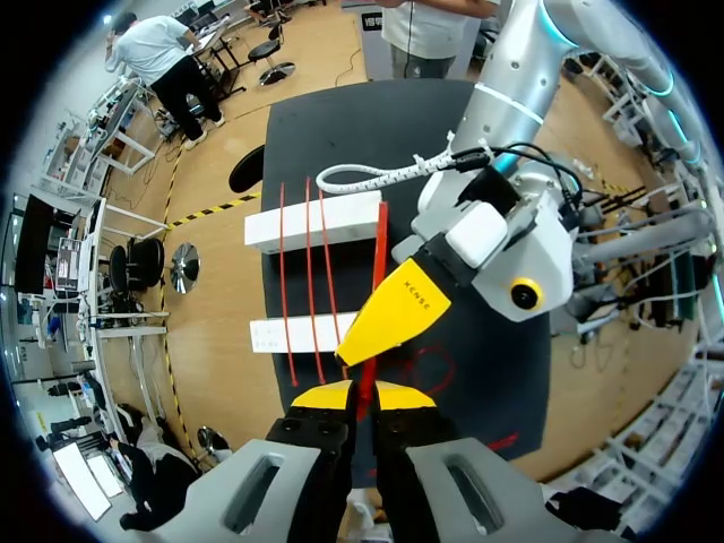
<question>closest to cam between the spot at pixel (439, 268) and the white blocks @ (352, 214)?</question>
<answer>The spot at pixel (439, 268).</answer>
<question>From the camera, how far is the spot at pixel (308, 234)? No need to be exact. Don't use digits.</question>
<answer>Forty-two centimetres.</answer>
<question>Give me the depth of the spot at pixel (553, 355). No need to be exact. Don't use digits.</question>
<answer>One hundred thirteen centimetres.</answer>
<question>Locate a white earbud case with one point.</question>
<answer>Not in this picture.</answer>
